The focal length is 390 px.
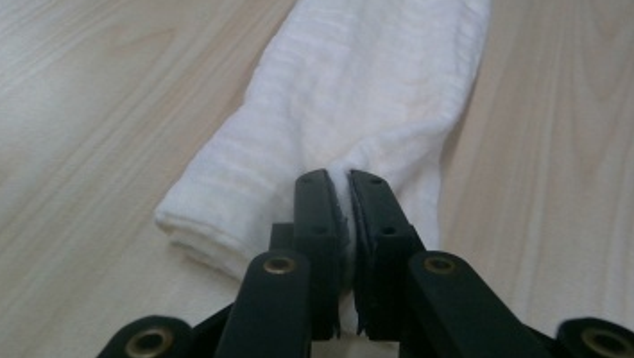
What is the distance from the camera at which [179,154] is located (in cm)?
13.1

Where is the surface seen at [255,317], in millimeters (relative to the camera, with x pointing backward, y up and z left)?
(-59, -21, 10)

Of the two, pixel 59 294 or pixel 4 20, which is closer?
pixel 59 294

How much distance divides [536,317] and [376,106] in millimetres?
83

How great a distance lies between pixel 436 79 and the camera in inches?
6.03

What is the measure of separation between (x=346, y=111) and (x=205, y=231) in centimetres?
6.7

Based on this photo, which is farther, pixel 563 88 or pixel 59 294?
pixel 563 88

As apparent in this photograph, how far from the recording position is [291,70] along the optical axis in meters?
0.140

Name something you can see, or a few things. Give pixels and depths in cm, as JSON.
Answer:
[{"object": "white cloth", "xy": [369, 90], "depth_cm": 14.7}]

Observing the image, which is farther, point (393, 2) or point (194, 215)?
point (393, 2)

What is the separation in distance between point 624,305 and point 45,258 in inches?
6.72

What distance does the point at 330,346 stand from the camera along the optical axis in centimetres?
9.9

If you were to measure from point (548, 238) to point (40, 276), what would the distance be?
0.154 meters

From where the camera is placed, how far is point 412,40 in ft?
0.562

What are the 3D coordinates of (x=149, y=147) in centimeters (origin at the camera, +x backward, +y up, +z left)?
(-13.1, 1.1, 5.8)

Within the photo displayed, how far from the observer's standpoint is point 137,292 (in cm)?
10.7

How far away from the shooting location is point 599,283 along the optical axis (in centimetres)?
12.1

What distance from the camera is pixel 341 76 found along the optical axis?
0.476 feet
